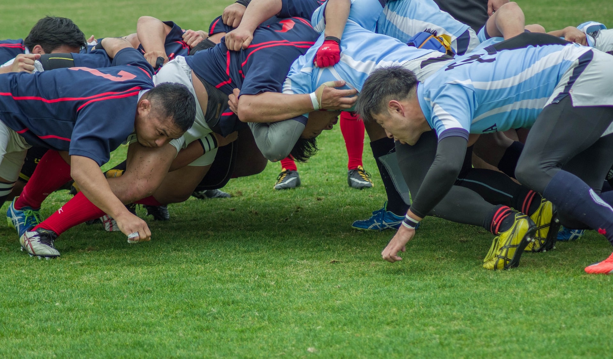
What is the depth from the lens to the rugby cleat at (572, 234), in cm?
681.2
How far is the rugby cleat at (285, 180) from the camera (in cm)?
1084.4
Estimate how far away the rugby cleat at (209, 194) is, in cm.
1051.6
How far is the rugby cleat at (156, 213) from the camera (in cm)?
894.5
